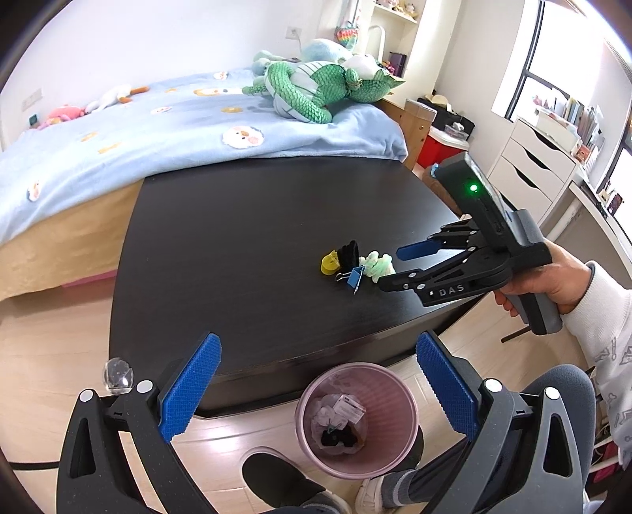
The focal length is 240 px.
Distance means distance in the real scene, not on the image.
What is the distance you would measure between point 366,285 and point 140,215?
34.5 centimetres

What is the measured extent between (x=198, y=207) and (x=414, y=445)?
0.655m

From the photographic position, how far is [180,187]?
347 millimetres

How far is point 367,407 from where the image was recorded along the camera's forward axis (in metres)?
0.487

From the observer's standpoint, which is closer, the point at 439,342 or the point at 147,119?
the point at 439,342

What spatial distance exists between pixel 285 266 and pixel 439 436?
24.73 inches

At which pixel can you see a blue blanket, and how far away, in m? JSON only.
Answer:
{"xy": [178, 127], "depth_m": 0.458}

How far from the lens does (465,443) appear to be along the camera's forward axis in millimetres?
255

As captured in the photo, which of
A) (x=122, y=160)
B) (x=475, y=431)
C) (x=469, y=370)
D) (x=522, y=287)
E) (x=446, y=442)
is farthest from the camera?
(x=446, y=442)

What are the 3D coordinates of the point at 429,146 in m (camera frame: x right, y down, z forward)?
(0.754, -0.824, 1.390)

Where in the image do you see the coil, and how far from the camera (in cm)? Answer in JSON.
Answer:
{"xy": [377, 265], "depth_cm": 27.3}

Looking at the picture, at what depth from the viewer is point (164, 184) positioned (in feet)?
1.143

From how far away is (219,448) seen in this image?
0.409 meters

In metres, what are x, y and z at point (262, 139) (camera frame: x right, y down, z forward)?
(-0.113, -0.253, 0.426)

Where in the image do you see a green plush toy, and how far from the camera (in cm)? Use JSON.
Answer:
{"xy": [316, 87], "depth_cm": 46.9}

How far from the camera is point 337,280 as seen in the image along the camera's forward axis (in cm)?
27.5

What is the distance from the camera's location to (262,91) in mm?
512

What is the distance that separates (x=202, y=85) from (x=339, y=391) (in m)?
1.372

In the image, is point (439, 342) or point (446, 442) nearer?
point (439, 342)

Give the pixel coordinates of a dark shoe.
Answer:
(277, 479)

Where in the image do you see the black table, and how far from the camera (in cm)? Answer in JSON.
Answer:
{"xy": [237, 237], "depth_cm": 29.7}

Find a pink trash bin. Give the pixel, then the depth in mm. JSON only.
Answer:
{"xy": [304, 399], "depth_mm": 337}

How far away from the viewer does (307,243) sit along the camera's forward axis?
31.0 cm
